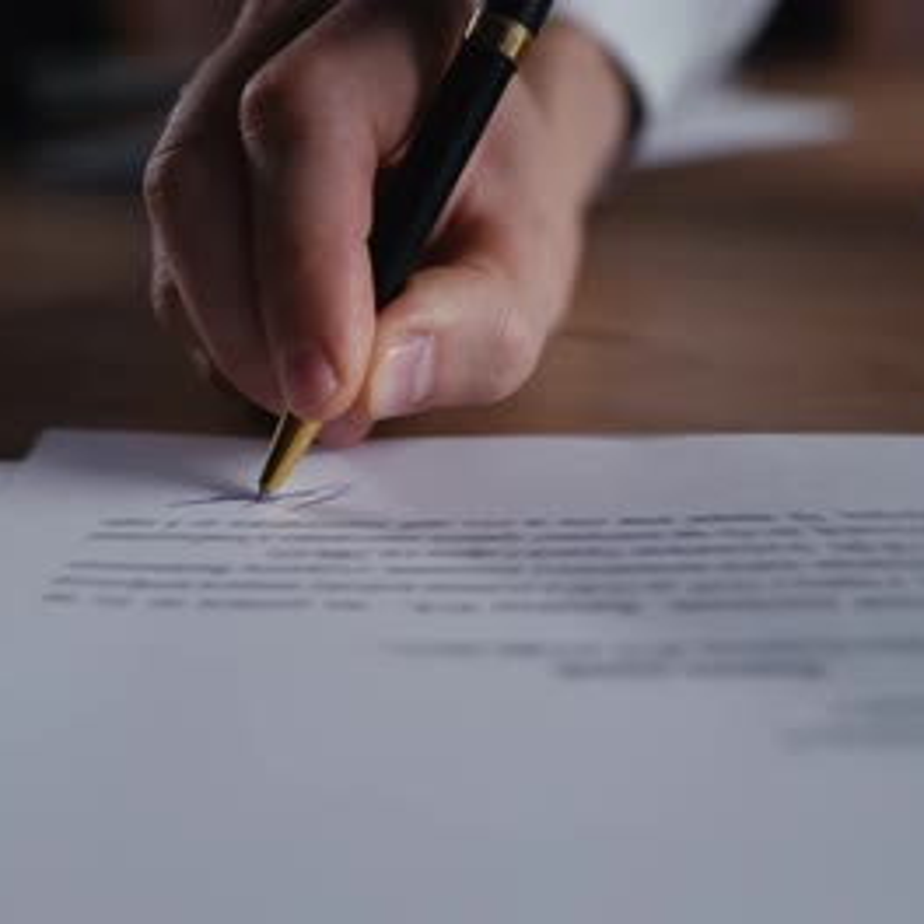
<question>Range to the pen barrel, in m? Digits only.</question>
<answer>0.394</answer>
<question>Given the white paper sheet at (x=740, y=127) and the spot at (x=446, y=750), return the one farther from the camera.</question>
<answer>white paper sheet at (x=740, y=127)</answer>
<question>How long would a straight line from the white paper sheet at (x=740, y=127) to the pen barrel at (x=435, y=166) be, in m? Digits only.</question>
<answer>0.331</answer>
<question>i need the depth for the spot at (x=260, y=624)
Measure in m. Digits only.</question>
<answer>0.343</answer>
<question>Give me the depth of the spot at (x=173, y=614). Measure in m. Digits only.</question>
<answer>0.347</answer>
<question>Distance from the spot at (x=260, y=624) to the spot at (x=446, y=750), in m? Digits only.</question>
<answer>0.048</answer>
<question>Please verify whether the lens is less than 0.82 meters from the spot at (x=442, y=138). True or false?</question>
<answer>True</answer>
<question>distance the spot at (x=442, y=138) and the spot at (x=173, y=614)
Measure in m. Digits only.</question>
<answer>0.121</answer>
